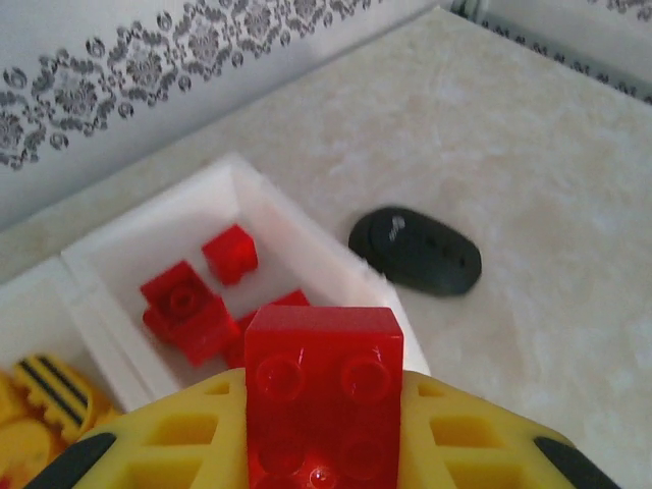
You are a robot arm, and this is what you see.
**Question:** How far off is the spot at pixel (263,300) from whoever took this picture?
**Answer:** 288 millimeters

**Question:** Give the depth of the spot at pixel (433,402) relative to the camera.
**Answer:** 76 millimeters

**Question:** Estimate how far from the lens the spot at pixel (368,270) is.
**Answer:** 216 millimeters

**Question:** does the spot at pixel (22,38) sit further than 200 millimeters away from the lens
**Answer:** yes

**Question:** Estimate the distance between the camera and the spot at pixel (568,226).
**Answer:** 327 millimeters

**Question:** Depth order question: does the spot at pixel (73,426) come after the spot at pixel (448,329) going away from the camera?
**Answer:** no

